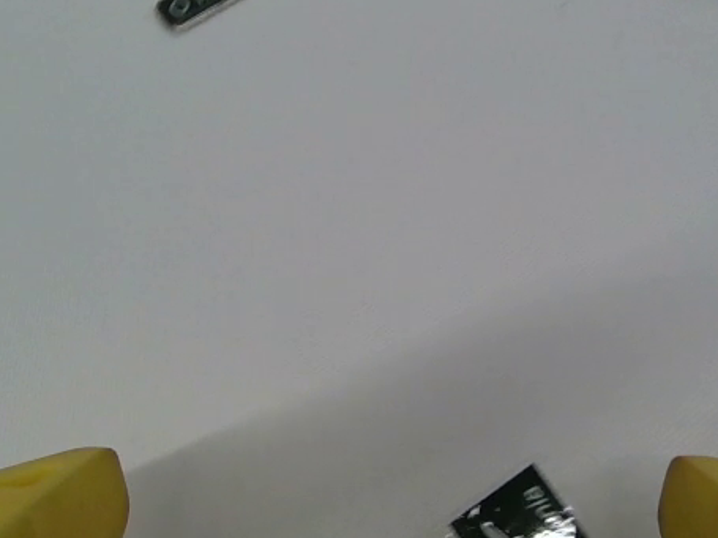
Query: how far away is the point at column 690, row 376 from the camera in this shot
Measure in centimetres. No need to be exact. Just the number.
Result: 12
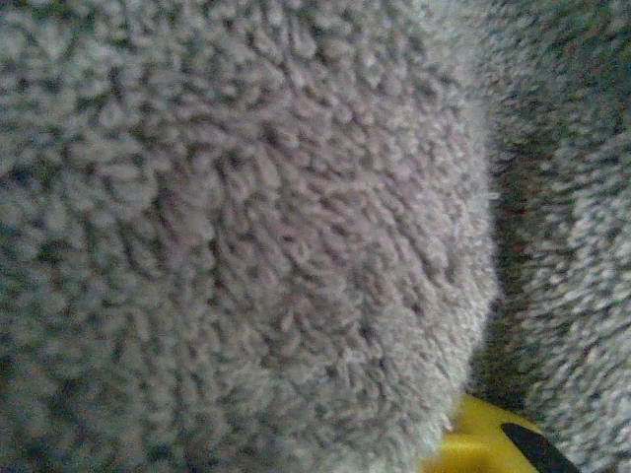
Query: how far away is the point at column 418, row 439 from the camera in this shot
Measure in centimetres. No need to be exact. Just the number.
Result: 6
